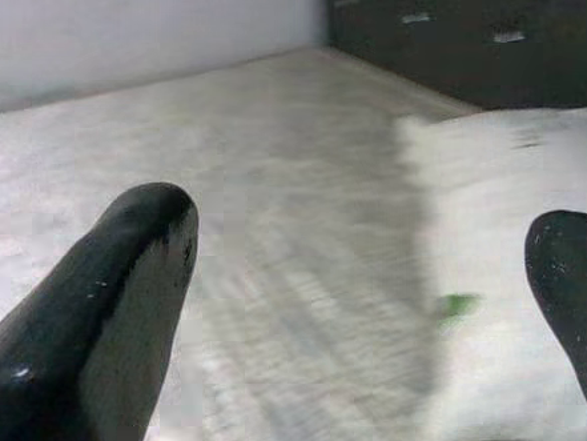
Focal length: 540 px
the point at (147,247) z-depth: 8.0 cm
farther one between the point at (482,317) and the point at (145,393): the point at (482,317)
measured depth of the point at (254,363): 58.8 cm
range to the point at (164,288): 8.9 cm
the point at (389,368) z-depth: 56.6 cm
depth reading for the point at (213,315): 65.4 cm
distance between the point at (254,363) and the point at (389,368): 14.2 cm
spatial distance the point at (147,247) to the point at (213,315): 58.8 cm
